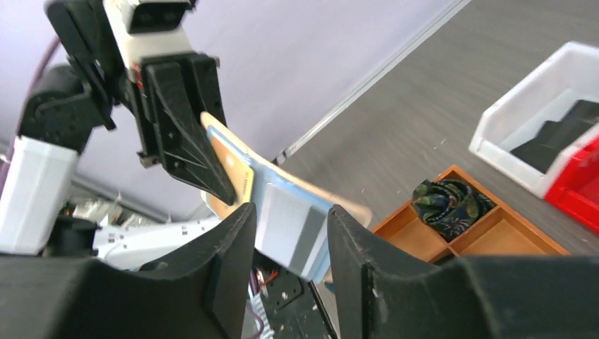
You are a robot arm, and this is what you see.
The surface at (275,207) lies at roughly 9.0 in from the camera.
The surface at (58,29) has a depth from the camera of 10.4 in.
Relative to the camera, the surface at (37,97) sits at a depth of 11.5 in.
